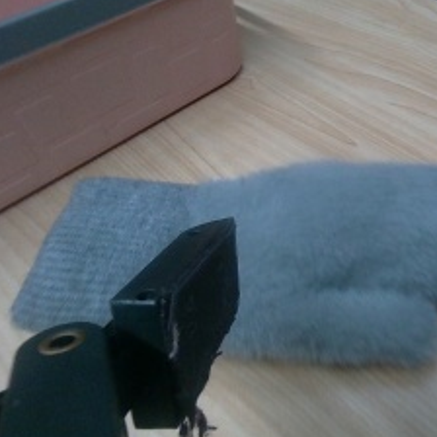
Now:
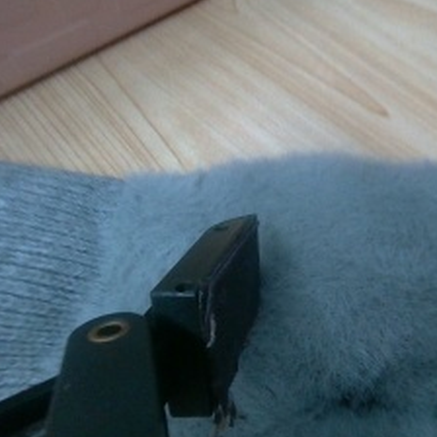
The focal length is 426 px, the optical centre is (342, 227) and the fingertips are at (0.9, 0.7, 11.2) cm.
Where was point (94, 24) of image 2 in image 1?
[165, 102]
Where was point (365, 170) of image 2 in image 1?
[341, 174]
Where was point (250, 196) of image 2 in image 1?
[274, 185]
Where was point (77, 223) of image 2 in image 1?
[176, 205]
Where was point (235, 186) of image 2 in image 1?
[264, 181]
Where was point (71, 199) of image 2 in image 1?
[171, 195]
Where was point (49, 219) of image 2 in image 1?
[162, 204]
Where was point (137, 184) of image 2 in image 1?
[206, 185]
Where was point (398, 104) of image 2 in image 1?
[363, 137]
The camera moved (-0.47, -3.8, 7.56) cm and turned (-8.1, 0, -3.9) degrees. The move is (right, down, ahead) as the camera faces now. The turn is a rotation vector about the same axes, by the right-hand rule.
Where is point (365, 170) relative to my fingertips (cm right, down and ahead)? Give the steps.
Same point in image 1: (341, 174)
Lens distortion: small
With the camera's turn undone = (341, 174) rotated by (8.1, 0, 3.9) degrees = (347, 111)
Parallax in y = 111 − 170 = -59 px
Pixels from centre = 111 − 227 = -116 px
Depth = (focal length × move down − pixels from centre × move ahead) ÷ parallax = (426 × (-3.8) − (-116) × 7.56) ÷ (-59) = (-1618.8 − (-876.96)) ÷ (-59) = -741.84 ÷ (-59) = 12.6 cm
Right of the camera = (x − centre x) × depth ÷ focal length = (365 − 342) × 12.6 ÷ 426 = 0.7 cm
Down from the camera = (y − centre y) × depth ÷ focal length = (170 − 227) × 12.6 ÷ 426 = -1.7 cm
From the fingertips = (right, down, depth) − fingertips = (0.7, -1.7, 12.6) − (0.9, 0.7, 11.2) = (-0.2, -2.4, 1.4) cm
Between the fingers? no
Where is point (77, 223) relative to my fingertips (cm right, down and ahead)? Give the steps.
Same point in image 1: (176, 205)
Lens distortion: small
With the camera's turn undone = (176, 205) rotated by (8.1, 0, 3.9) degrees = (177, 132)
Parallax in x = 177 − 77 = 100 px
Pixels from centre = 177 − 342 = -165 px
Depth = (focal length × move right − pixels from centre × move ahead) ÷ parallax = (426 × (-0.47) − (-165) × 7.56) ÷ 100 = (-200.22 − (-1247.4)) ÷ 100 = 1047.18 ÷ 100 = 10.5 cm
Right of the camera = (x − centre x) × depth ÷ focal length = (77 − 342) × 10.5 ÷ 426 = -6.5 cm
Down from the camera = (y − centre y) × depth ÷ focal length = (223 − 227) × 10.5 ÷ 426 = -0.1 cm
From the fingertips = (right, down, depth) − fingertips = (-6.5, -0.1, 10.5) − (0.9, 0.7, 11.2) = (-7.4, -0.8, -0.7) cm
Between the fingers? no
